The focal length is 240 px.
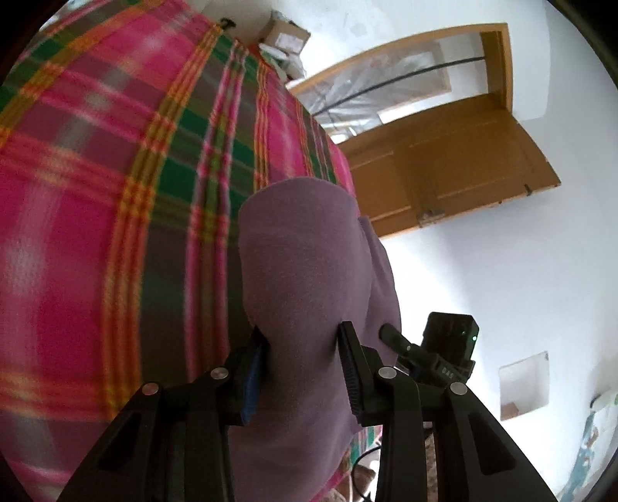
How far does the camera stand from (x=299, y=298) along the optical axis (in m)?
0.11

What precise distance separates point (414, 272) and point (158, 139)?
1.68 meters

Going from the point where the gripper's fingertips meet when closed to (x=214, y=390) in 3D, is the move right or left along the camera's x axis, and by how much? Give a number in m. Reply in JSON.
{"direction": "left", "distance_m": 0.031}

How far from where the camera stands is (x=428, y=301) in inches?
57.27

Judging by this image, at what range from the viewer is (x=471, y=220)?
1.37 meters

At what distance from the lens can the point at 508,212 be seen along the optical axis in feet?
3.90

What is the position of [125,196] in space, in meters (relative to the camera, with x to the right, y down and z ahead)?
(-0.144, -0.053, 0.141)

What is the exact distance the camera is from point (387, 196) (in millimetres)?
1570

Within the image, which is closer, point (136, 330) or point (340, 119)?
point (136, 330)

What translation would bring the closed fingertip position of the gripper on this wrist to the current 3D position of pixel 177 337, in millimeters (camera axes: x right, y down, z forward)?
(-101, 22, 27)

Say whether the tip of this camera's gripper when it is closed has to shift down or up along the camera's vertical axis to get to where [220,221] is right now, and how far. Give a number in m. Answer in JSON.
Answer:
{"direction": "up", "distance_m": 0.078}

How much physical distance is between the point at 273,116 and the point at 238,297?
0.35 metres

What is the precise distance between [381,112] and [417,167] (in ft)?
2.30

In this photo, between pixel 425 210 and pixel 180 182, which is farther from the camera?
pixel 425 210

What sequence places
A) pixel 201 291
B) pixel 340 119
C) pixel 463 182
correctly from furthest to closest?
pixel 340 119
pixel 463 182
pixel 201 291

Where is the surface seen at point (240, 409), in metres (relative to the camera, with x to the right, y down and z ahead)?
(-0.021, 0.047, 0.064)

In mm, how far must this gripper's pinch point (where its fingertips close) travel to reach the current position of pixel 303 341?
24

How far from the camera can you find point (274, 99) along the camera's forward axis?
0.41 metres

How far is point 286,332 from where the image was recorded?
105mm

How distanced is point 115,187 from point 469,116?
7.266 ft

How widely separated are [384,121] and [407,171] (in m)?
0.70

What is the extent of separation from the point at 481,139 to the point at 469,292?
45.10 inches

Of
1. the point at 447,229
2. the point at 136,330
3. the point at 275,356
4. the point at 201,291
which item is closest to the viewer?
the point at 275,356

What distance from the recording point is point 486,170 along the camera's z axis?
3.850 feet

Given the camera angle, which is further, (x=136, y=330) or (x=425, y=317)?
(x=425, y=317)

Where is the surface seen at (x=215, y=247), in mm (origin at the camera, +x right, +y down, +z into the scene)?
(-88, -16, 216)

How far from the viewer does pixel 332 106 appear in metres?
1.67
